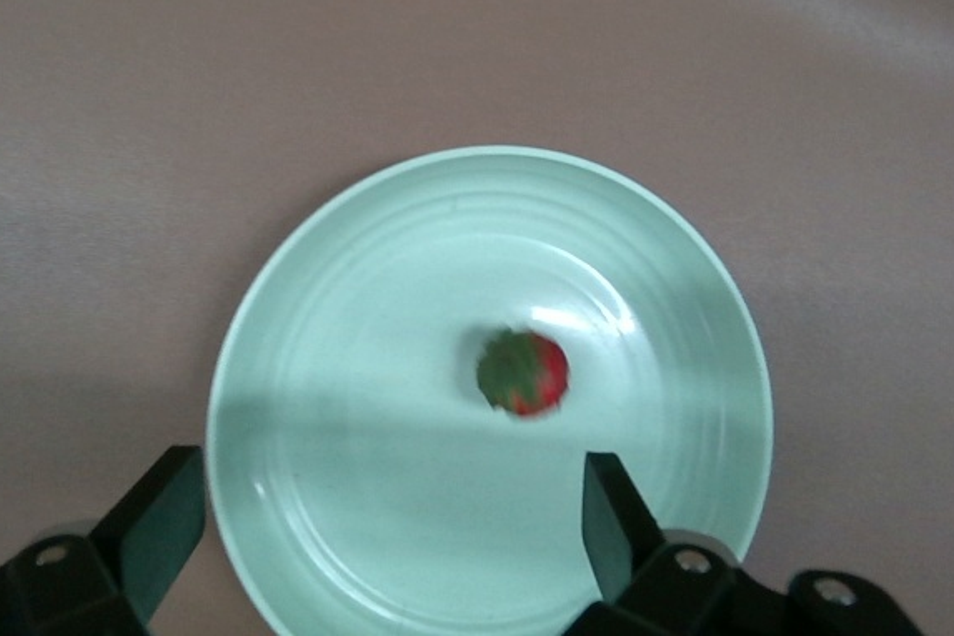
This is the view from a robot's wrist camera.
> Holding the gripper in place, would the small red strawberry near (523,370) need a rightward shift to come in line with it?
No.
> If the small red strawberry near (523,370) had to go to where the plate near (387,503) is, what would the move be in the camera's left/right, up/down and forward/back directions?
Left 4.8 cm; down 5.1 cm; forward 1.0 cm.
